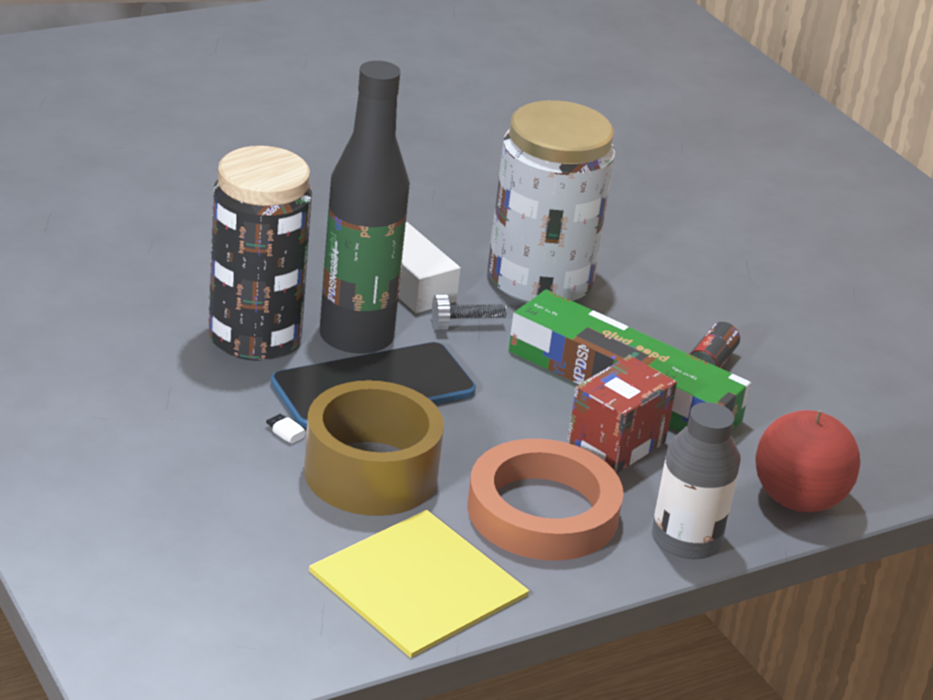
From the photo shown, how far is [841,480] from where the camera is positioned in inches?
58.29

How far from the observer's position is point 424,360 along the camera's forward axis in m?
1.613

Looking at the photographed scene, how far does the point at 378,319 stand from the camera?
1.614 meters

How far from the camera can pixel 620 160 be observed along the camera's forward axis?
1932 mm

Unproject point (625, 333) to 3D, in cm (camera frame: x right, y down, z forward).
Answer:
(12.4, -1.3, 162.0)

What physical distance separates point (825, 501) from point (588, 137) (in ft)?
1.171

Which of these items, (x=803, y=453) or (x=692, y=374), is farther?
(x=692, y=374)

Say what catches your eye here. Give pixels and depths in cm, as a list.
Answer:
- box [622,412]: 149.8 cm
- bolt [461,312]: 166.0 cm

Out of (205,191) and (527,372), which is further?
(205,191)

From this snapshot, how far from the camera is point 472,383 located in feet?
5.230

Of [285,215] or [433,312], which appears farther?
[433,312]

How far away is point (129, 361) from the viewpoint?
158.6 cm

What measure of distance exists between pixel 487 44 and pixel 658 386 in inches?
26.78

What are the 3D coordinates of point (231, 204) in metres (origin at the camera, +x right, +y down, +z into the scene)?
(-0.172, -0.107, 1.529)

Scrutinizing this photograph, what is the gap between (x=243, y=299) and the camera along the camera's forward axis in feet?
5.139

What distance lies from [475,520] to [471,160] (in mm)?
530

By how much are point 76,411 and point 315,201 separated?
369 millimetres

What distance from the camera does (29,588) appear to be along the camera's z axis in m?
1.362
